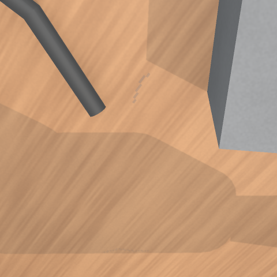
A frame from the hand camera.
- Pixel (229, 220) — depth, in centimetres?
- It's about 13.5 centimetres away.
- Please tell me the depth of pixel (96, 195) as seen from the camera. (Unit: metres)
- 0.135 metres or so.
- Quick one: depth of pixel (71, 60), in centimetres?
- 10.9 centimetres or so.
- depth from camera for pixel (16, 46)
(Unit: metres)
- The depth is 0.113 metres.
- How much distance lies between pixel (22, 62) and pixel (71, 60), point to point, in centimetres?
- Roughly 1.7 centimetres.
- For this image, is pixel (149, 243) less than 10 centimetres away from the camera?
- No
